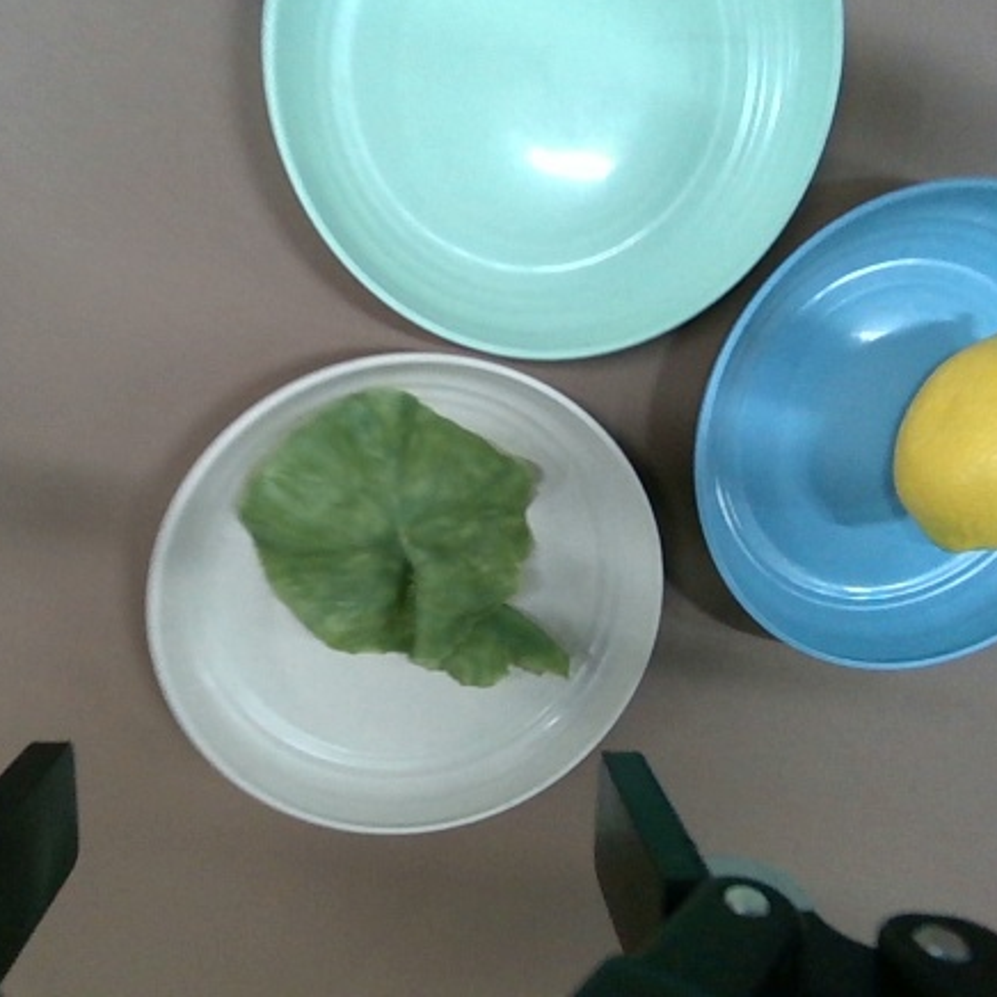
Is the lettuce at pixel (401, 527) leftward or rightward of the gripper?
A) left
B) right
B
Required end-effector translation to the empty mint-green plate at pixel (549, 106)?
A) left by 6.6 centimetres; down by 17.5 centimetres; forward by 16.9 centimetres
B) right by 6.6 centimetres; down by 17.5 centimetres; forward by 16.9 centimetres
C) right by 6.6 centimetres; up by 17.5 centimetres; forward by 16.9 centimetres
D) left by 6.6 centimetres; up by 17.5 centimetres; forward by 16.9 centimetres
C
Give me the fingertip distance to the beige plate at pixel (339, 732).
A) 21.0 centimetres
B) 31.7 centimetres
A
